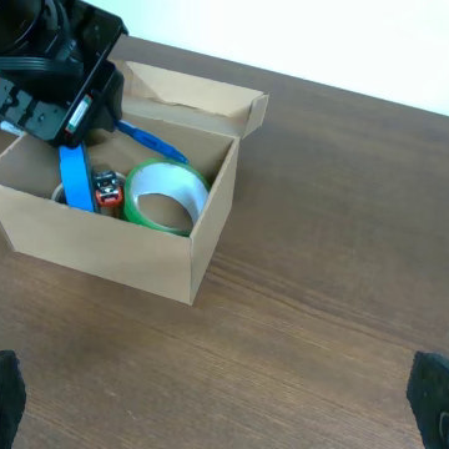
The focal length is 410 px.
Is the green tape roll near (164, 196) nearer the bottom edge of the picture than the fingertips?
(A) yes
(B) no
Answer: B
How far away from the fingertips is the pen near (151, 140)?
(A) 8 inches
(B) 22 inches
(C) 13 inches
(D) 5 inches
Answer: C
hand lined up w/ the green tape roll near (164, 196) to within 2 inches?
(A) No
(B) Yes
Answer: A
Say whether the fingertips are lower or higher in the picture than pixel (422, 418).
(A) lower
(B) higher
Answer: B
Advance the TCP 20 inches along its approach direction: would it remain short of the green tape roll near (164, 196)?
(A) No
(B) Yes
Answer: A
